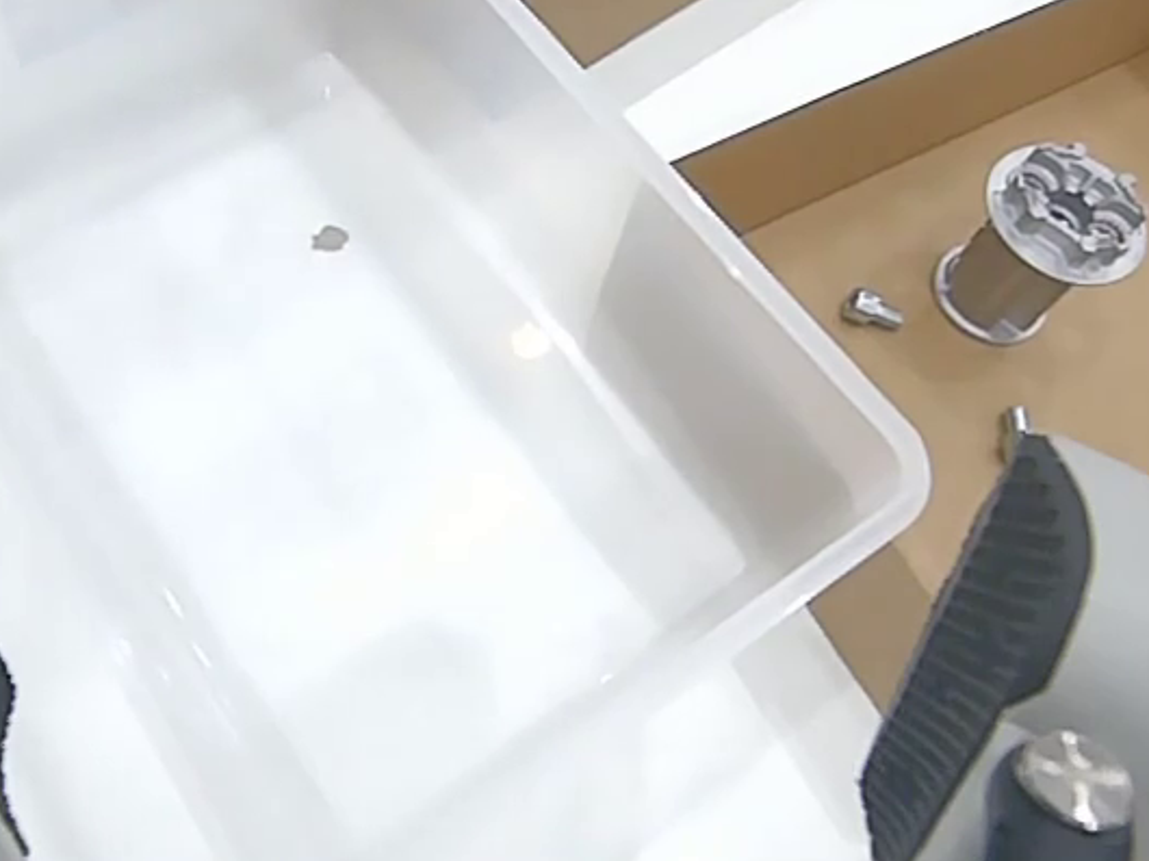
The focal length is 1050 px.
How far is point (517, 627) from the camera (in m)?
0.34
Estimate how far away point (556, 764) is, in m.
0.30
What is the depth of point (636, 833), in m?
0.32
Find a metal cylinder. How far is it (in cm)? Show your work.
Location: (1065, 217)
Endpoints: (994, 344), (1097, 161)
Size in pixels = √((1097 − 994)² + (344 − 161)²) = 210 px
Actual size ≈ 7.5 cm
Depth = focal length × actual size / size in pixels = 1050 × 7.5 / 210 = 37.5 cm
